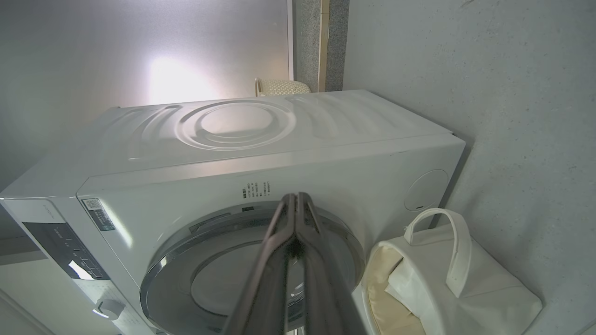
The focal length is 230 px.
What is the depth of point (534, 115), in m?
0.360
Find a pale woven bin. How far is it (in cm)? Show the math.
Position in the image: (267, 86)
Edge pixels: (255, 87), (308, 87)
Apparent span = 308 − 255 = 53 px
Real span ≈ 24.4 cm
Depth = focal length × real span ÷ apparent span = 230 × 24.4 ÷ 53 = 105.9 cm
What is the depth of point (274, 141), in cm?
45.1
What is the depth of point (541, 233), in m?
0.367
